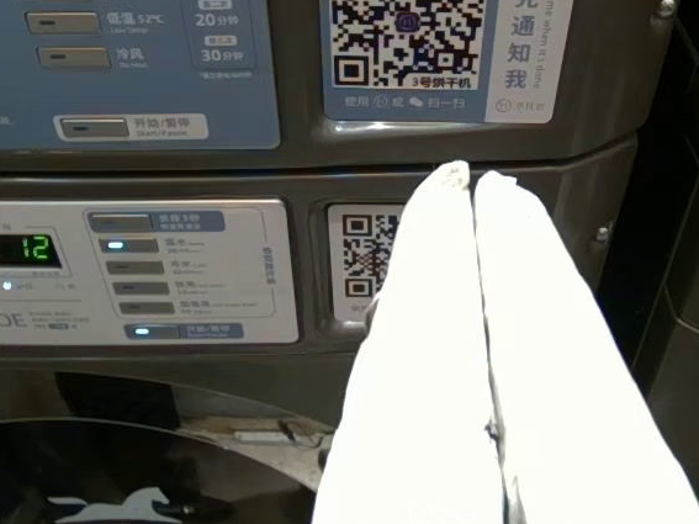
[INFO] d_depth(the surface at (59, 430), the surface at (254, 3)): 262 millimetres.
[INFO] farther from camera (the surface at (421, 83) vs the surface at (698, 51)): The surface at (698, 51).
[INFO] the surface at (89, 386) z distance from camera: 513 millimetres.
